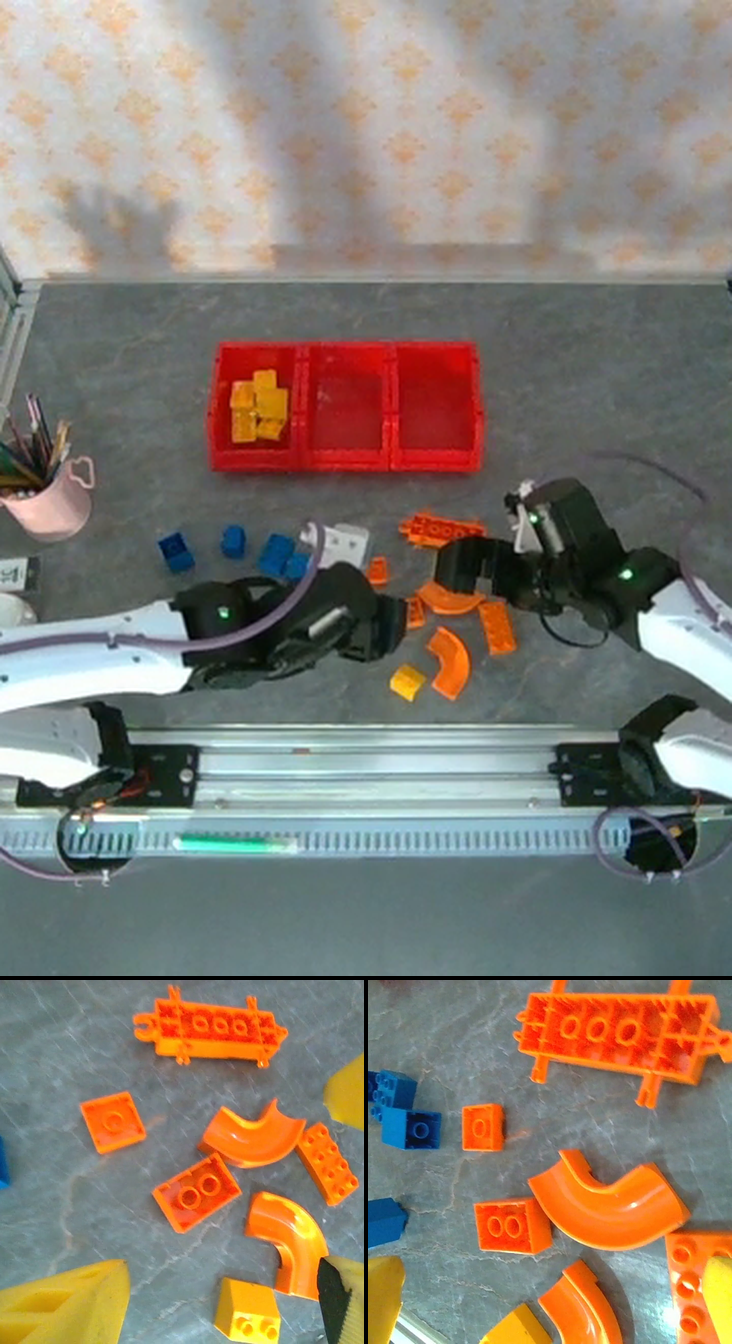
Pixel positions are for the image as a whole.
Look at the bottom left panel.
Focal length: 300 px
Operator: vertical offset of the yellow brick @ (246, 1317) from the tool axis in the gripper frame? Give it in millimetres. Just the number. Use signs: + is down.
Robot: 87
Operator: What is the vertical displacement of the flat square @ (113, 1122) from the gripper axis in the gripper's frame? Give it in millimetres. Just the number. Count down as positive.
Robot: -12
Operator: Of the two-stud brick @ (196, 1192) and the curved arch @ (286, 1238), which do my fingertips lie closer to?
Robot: two-stud brick
